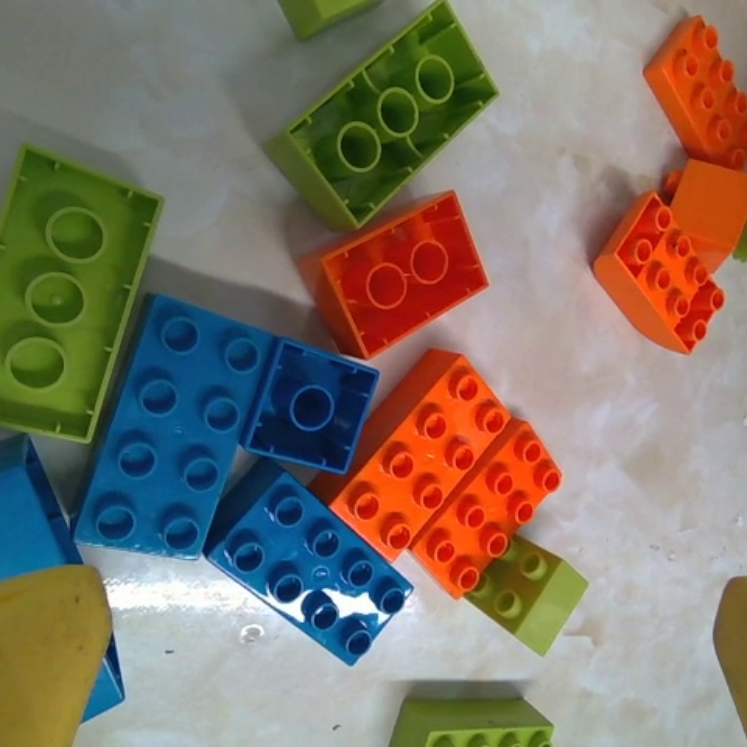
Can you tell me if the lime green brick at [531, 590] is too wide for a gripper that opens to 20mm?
Yes.
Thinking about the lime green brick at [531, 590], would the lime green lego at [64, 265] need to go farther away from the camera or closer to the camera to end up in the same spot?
Farther.
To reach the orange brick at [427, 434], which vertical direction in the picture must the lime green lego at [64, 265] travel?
Down.
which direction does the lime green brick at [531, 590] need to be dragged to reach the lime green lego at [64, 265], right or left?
Left.
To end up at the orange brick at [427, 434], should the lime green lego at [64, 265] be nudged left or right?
Right.
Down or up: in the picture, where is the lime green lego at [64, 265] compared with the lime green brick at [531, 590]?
Up.
